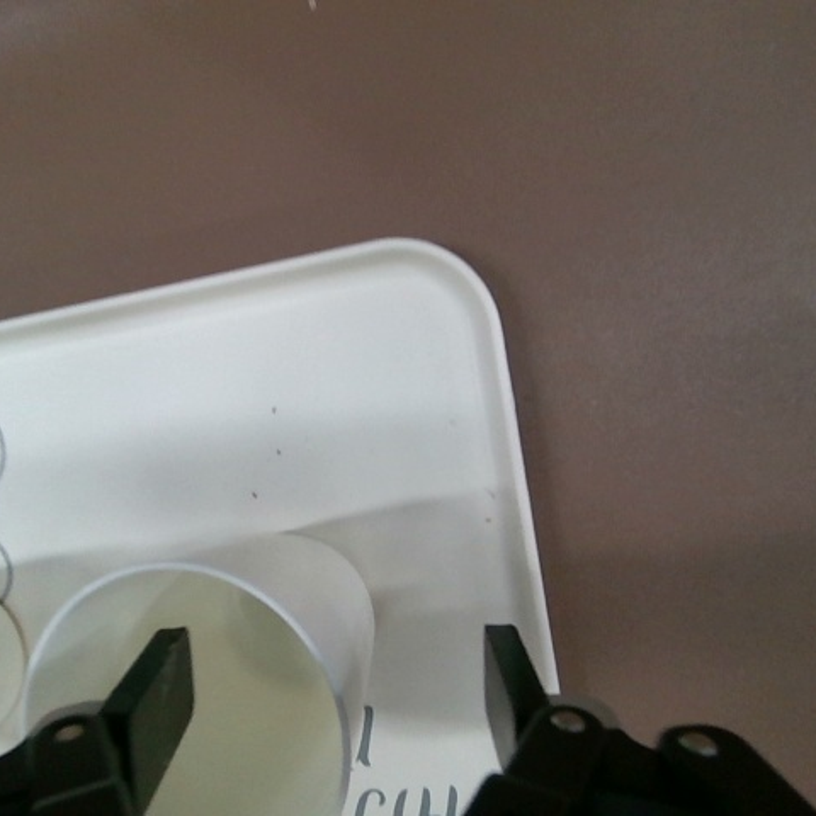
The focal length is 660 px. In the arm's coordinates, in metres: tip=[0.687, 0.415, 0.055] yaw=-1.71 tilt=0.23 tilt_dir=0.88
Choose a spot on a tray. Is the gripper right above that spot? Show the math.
Tray: at (259, 391)
Spot straight below the gripper: (336, 650)
Offset right in the image ≈ -0.041 m
Offset up in the image ≈ 0.067 m
Image right, in the arm's axes = (cos(yaw), sin(yaw)) = (cos(-1.71), sin(-1.71)) = (-0.139, -0.990)
Image up, in the arm's axes = (-sin(yaw), cos(yaw)) = (0.990, -0.139)
Move = offset right × image right + offset up × image up = -0.041 × (-0.139, -0.990) + 0.067 × (0.990, -0.139) = (0.072, 0.031) m
Goal = tip + move = (0.687, 0.415) + (0.072, 0.031) = (0.759, 0.446) m
Length of the move = √(0.072² + 0.031²) = 0.078 m
Lined up (within 0.02 m)? 0.078 ≥ 0.02, so no
